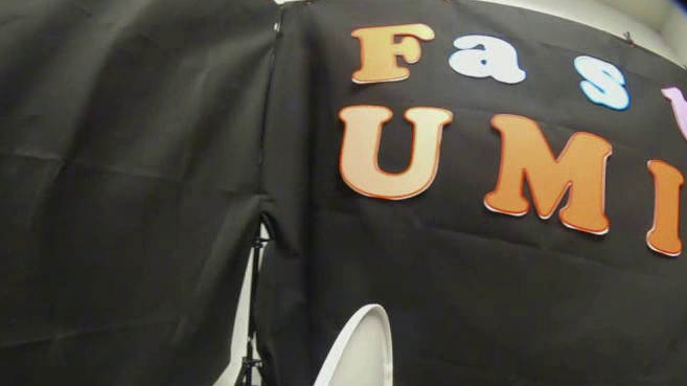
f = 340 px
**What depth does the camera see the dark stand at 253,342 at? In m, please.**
About 1.235 meters from the camera.

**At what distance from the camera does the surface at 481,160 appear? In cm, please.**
Estimated at 91.4 centimeters.

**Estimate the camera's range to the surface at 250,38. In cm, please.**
The depth is 95.7 centimeters.

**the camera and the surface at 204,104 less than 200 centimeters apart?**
Yes.

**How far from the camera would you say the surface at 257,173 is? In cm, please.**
111.3 centimeters, roughly.

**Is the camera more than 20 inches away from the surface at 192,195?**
Yes.

